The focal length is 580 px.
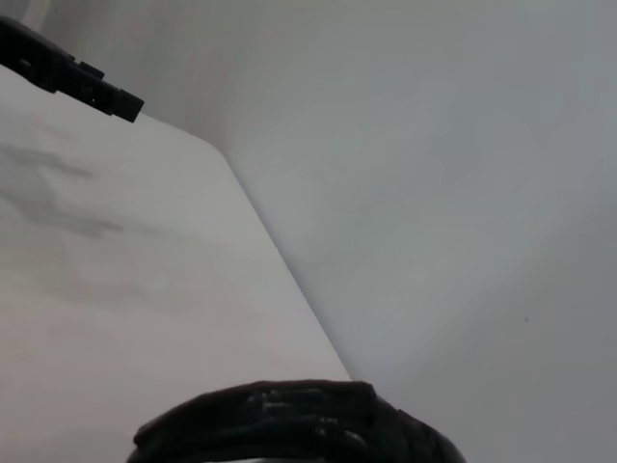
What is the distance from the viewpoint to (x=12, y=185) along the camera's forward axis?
1.413 ft

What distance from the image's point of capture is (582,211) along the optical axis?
42.2cm

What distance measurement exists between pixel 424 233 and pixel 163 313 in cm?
23.0

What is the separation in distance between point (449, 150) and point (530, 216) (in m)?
0.10

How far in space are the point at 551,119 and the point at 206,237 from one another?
31.5cm

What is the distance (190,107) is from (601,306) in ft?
2.05

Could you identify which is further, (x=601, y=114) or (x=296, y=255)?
(x=296, y=255)

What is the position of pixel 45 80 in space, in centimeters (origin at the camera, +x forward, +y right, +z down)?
(36.1, -16.5, -9.3)

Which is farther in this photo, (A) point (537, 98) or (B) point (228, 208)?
(B) point (228, 208)

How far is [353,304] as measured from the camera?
0.55m

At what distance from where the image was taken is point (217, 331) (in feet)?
1.47

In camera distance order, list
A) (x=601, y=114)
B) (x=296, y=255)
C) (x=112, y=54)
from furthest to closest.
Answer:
(x=112, y=54), (x=296, y=255), (x=601, y=114)

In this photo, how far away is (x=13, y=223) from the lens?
40.0 cm

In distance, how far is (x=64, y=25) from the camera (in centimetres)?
132.6

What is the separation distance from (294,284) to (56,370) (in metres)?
0.29

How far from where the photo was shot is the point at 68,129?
546mm

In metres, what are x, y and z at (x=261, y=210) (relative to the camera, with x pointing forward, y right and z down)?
(0.673, -0.062, -0.026)

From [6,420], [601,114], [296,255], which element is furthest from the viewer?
[296,255]

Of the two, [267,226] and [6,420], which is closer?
[6,420]

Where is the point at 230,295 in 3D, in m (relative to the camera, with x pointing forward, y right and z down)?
(0.500, -0.072, 0.054)

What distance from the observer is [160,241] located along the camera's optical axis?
49.7 centimetres

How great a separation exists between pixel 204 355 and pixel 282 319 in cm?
11.7

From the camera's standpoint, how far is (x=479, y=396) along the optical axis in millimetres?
443
